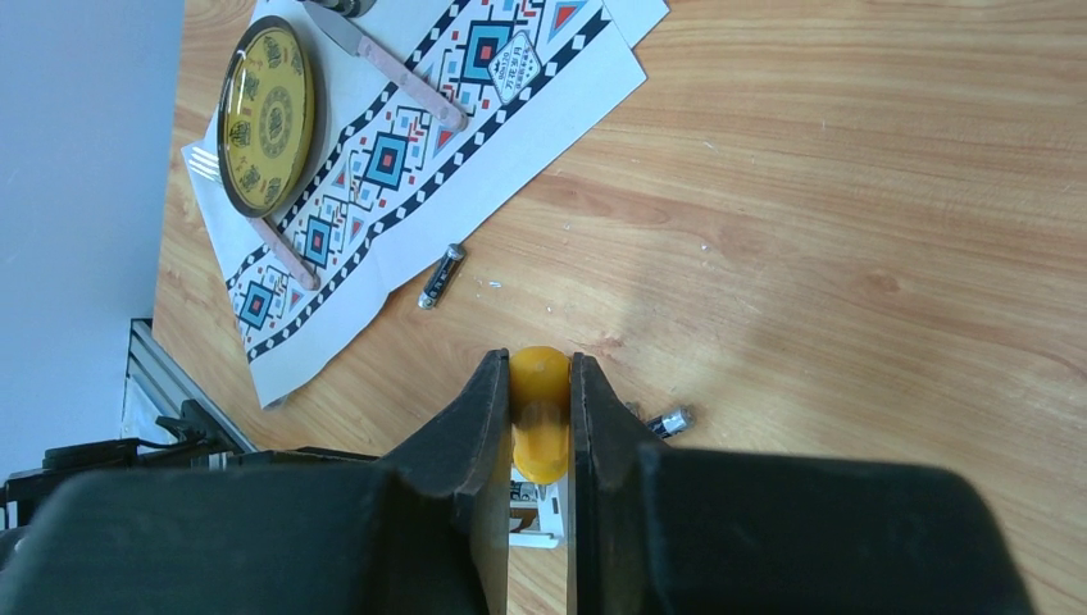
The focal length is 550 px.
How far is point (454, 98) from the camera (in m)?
0.31
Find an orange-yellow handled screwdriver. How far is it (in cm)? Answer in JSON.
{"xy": [540, 442], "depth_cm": 13.2}
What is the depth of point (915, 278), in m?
0.17
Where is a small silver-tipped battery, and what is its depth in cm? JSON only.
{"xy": [671, 420], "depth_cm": 21.8}
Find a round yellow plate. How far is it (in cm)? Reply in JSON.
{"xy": [265, 115], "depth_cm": 43.9}
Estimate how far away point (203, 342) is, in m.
0.54
